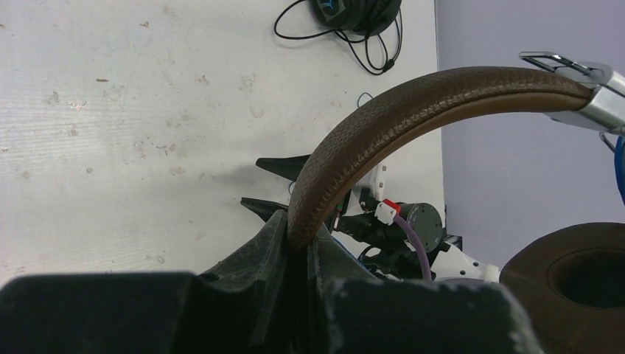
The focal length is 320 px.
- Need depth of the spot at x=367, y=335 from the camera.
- about 3.0 cm
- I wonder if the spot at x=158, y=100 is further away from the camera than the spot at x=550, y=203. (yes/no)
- no
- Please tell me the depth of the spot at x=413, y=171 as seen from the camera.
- about 74.3 cm
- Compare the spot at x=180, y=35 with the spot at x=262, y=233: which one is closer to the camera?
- the spot at x=262, y=233
